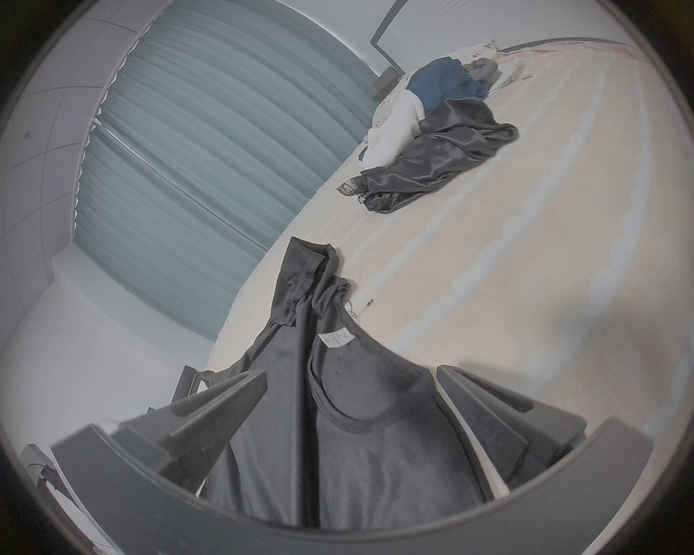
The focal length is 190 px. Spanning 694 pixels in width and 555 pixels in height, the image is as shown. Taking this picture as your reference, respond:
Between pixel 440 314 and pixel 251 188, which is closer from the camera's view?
pixel 440 314

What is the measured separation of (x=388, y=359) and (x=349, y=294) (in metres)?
0.10

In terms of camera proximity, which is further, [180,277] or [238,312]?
[180,277]

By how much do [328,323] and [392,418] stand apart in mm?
122

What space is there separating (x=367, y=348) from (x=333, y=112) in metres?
1.60

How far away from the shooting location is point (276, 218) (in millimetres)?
1480

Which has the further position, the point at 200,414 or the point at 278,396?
the point at 278,396

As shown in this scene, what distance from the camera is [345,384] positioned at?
5.93 inches

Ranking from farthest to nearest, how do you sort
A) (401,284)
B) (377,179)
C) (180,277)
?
(180,277)
(377,179)
(401,284)

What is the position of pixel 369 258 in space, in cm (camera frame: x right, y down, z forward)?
(2.9, -2.3, 23.2)

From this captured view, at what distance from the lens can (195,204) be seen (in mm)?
1263

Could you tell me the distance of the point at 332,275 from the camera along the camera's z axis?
257mm

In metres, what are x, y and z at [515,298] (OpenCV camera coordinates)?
(0.101, 0.013, 0.088)

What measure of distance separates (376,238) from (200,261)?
6.402 ft

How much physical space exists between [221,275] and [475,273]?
204.3 centimetres

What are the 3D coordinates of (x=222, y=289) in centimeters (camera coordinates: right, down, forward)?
(-129.7, 13.0, 175.4)

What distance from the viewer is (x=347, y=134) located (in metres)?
1.22

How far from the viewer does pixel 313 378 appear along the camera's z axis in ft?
0.57

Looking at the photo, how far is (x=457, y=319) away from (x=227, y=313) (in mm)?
2348

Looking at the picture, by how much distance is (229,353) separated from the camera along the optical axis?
546 millimetres

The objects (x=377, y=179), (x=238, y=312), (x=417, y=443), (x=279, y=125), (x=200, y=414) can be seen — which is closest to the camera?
(x=200, y=414)

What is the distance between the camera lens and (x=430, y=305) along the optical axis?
134 millimetres

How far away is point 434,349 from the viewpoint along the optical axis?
113mm
